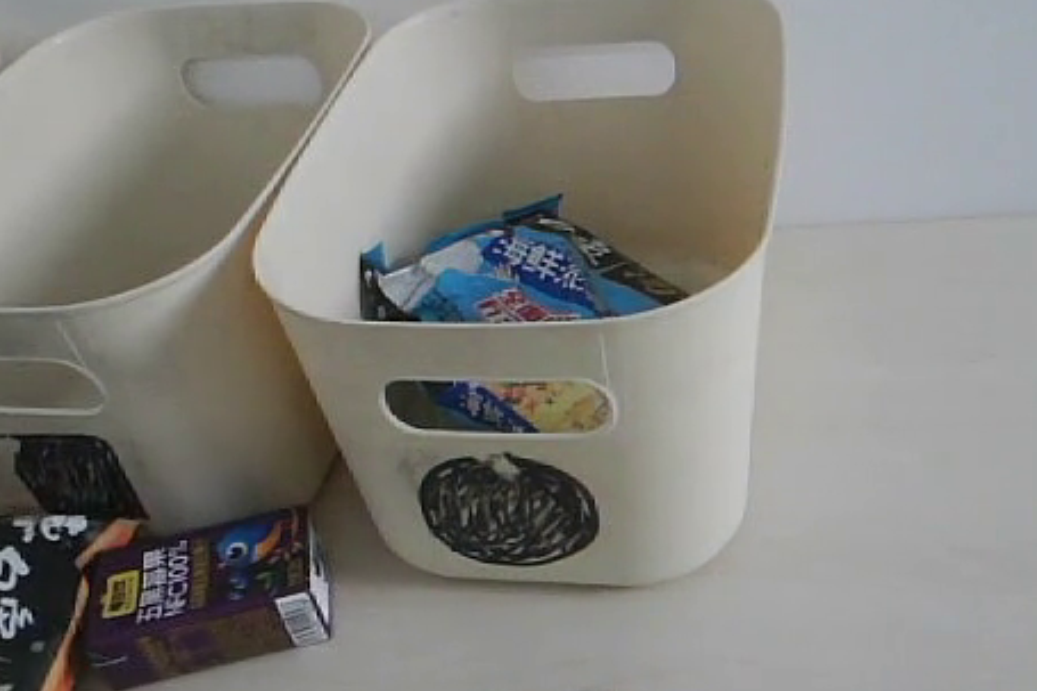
Set the gripper width for the dark purple carton located at <235, 591>: how wide is it?

Roughly 55 mm.

From the image, estimate how long the dark purple carton located at <235, 591> really is.

91 mm or so.

Which is closer to the camera if you compare the dark purple carton located at <235, 591> and the circle bin located at <495, 103>?

The dark purple carton is in front.

